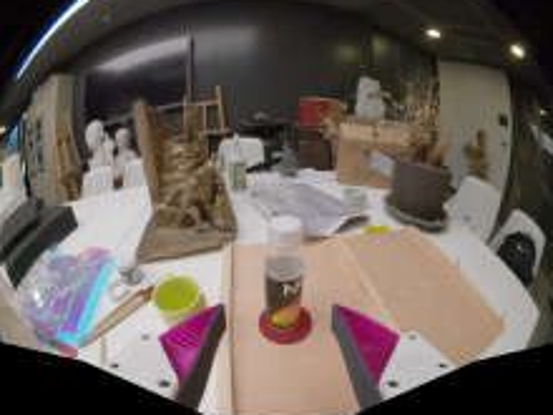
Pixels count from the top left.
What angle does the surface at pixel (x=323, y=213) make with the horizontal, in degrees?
7°.
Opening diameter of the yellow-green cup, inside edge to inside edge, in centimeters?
7.4 cm.
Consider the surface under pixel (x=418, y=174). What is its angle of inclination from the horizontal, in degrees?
86°.
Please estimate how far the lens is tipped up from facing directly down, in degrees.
65°.
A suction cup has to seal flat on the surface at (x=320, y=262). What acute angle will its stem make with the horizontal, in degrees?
89°.
